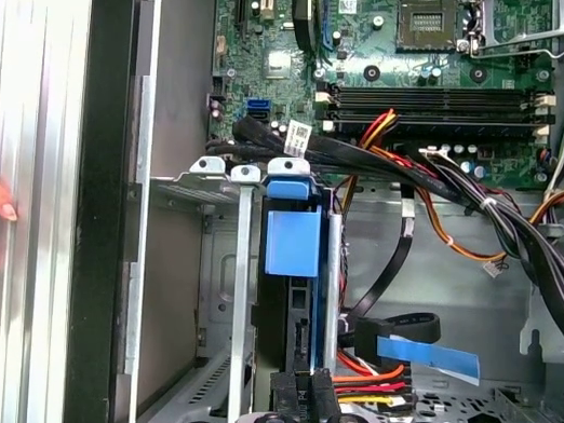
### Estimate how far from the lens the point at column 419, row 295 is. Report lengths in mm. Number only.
320

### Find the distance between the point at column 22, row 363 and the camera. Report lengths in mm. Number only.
352

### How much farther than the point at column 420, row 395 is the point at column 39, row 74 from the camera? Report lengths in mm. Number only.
67

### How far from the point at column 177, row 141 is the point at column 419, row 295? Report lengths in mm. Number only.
205

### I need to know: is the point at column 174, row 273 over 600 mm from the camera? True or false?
false

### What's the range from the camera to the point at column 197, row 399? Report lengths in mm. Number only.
229

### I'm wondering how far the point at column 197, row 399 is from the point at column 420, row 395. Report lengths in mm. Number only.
161

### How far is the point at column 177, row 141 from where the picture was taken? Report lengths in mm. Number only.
269

